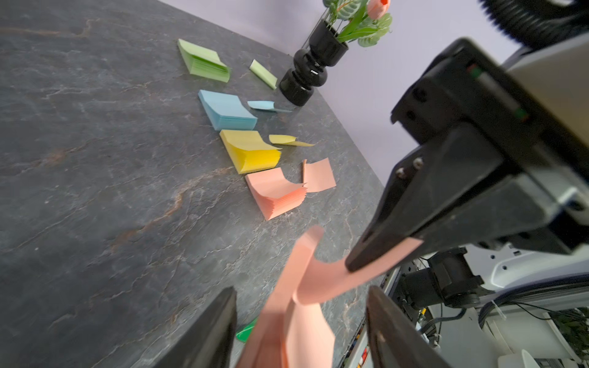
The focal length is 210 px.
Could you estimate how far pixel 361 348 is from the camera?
30.2cm

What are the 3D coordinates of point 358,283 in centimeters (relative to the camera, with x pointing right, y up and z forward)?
(2.9, -4.6, 10.0)

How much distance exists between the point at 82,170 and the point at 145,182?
0.053 meters

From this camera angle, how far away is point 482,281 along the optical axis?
319 mm

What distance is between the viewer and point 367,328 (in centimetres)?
9.6

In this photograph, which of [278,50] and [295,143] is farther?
[278,50]

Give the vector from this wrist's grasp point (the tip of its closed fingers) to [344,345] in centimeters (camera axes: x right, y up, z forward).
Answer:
(6.6, -16.2, 19.2)

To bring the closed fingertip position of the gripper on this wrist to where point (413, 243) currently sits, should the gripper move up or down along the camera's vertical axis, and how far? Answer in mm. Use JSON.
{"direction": "up", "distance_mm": 26}

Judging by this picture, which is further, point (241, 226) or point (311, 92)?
point (311, 92)

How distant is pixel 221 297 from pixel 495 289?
432 mm

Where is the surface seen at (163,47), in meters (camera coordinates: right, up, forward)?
(-0.241, 0.226, 0.373)

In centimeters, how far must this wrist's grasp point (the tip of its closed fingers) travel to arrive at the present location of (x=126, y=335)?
17.2

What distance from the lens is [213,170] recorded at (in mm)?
304

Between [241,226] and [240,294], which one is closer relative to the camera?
[240,294]

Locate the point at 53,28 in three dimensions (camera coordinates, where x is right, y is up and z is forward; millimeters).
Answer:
(-313, 184, 265)

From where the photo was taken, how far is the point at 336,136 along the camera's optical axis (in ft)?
2.122

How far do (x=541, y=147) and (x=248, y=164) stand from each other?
0.990 feet

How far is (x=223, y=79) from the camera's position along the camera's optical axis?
16.91 inches

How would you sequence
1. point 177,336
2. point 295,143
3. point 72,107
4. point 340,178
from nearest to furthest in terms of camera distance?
point 177,336
point 72,107
point 295,143
point 340,178

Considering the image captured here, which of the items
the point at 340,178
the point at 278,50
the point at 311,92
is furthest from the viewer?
the point at 278,50

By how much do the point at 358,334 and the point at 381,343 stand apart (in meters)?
0.287

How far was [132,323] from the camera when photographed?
17.4 cm

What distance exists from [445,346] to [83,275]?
60.4 centimetres

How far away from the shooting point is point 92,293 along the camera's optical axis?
16.9 cm

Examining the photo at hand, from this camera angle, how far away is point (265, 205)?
0.312 metres

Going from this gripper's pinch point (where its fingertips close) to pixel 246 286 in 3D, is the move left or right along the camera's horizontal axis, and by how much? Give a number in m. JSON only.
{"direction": "left", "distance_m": 0.060}

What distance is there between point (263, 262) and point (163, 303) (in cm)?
11.6
